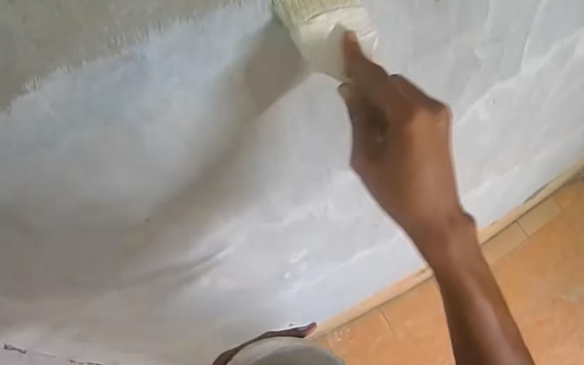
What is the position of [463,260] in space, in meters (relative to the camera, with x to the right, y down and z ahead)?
(0.130, 0.061, 0.306)

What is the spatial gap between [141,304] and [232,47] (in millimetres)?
523

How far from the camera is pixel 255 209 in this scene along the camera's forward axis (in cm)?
59.9

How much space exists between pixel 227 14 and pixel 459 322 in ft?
1.018

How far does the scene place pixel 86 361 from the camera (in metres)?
0.805

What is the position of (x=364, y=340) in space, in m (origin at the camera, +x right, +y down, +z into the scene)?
(0.329, 0.725, 1.853)

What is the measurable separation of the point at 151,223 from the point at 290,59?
0.261 meters

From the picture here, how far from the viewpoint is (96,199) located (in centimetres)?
41.3

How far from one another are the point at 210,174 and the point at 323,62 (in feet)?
0.672

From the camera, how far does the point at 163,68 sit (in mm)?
326

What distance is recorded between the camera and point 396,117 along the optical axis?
0.292 metres

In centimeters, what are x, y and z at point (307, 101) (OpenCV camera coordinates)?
(1.7, -8.6, 45.0)

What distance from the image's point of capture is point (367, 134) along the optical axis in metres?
0.319

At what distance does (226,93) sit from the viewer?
1.274 feet

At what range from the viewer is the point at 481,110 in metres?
0.675

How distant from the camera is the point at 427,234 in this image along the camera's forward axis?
0.301 metres
